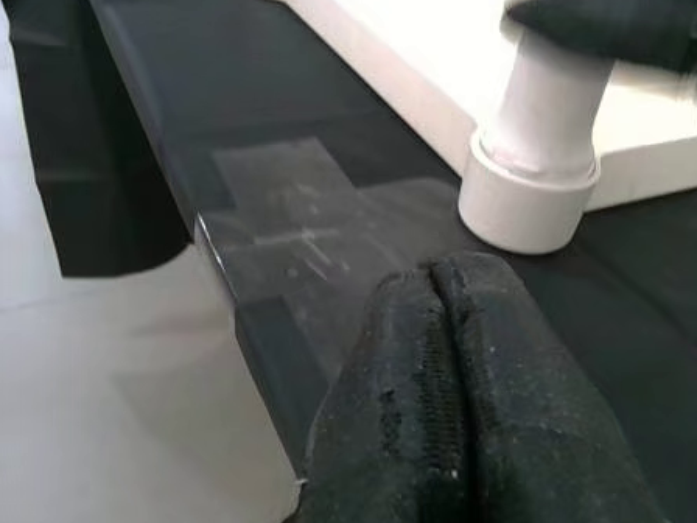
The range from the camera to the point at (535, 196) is 9.5 inches.
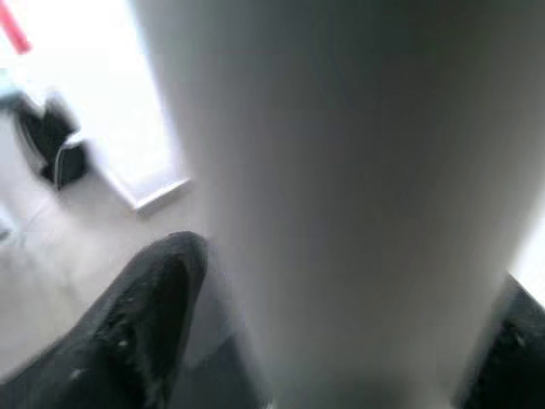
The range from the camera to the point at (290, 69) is 2.3 inches.
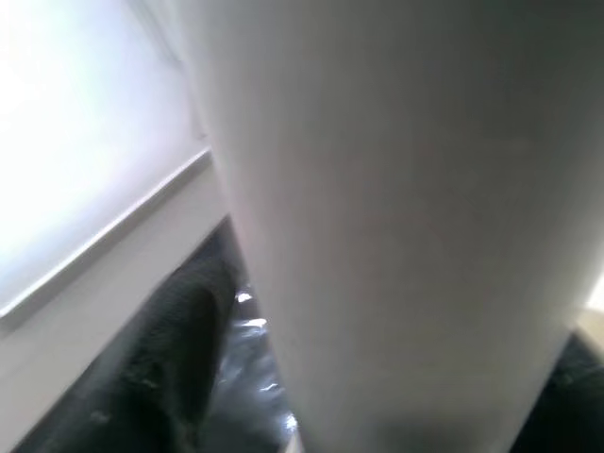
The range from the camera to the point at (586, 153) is 1.8 inches.
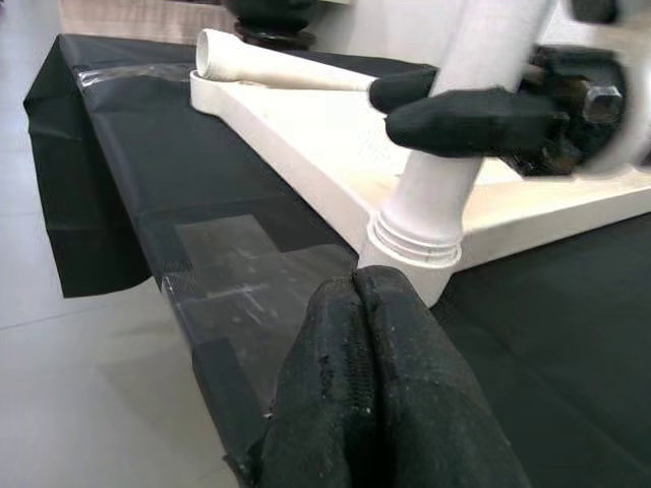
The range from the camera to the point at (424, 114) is 6.8 inches.
